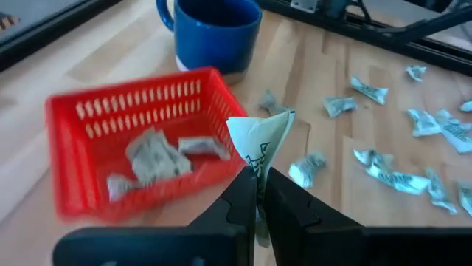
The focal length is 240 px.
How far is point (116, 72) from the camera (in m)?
0.303
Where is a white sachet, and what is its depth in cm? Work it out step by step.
Location: (376, 93)
Opposite edges: (350, 84), (385, 96)
Size in the image = √((385 − 350)² + (96 − 84)²) = 37 px
True size ≈ 5.7 cm
Distance from the camera = focal length × true size / size in the image = 240 × 5.7 / 37 = 37.0 cm
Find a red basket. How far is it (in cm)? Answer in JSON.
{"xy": [184, 103], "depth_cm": 26.2}
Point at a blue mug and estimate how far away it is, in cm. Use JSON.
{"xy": [228, 39], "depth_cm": 26.2}
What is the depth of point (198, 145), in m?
0.237
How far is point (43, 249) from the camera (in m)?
0.177
